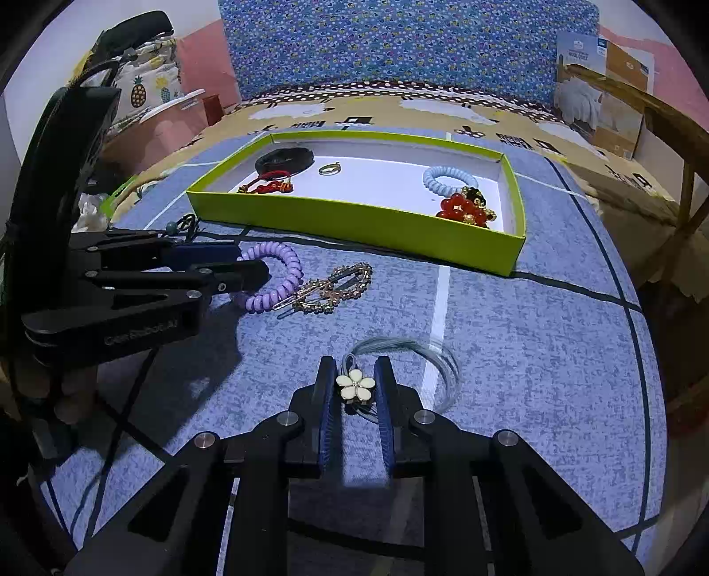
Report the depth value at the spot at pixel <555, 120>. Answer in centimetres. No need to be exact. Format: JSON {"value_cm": 77}
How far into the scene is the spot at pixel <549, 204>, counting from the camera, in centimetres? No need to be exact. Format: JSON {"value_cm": 21}
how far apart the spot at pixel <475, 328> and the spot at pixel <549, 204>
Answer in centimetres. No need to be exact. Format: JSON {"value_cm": 19}
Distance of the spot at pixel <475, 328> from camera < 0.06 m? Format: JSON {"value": false}
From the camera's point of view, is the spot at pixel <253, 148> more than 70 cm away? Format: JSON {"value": false}
